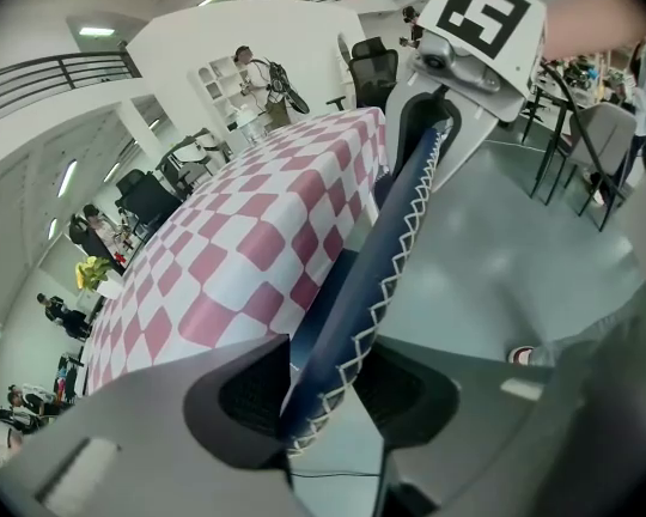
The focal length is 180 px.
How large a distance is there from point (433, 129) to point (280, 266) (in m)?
0.293

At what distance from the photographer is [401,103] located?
131 mm

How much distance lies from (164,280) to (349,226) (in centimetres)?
46.8

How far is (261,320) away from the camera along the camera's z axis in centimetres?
30.2

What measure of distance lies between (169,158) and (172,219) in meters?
2.598

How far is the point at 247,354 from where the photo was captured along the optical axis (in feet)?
0.220

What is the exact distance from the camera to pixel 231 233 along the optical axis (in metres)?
0.284

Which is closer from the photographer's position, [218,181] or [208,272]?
[208,272]

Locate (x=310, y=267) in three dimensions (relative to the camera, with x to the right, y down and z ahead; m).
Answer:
(-0.027, 0.020, 0.390)

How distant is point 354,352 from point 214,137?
3848 mm

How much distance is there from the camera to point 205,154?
232.4cm

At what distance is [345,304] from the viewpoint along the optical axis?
0.280 feet

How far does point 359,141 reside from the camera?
42.7 centimetres

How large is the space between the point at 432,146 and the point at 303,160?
30.5cm

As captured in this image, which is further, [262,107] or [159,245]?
[262,107]

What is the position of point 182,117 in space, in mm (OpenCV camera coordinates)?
(-2677, -2643, 2304)

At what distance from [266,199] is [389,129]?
240 millimetres

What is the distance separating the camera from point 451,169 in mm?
129

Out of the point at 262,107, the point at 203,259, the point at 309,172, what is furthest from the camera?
the point at 262,107

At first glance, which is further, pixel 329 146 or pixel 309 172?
pixel 329 146

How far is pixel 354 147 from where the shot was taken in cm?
41.2

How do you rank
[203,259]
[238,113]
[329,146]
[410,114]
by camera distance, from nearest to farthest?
1. [410,114]
2. [203,259]
3. [329,146]
4. [238,113]

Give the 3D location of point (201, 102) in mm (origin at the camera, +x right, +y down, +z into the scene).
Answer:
(-1941, -2471, 1940)
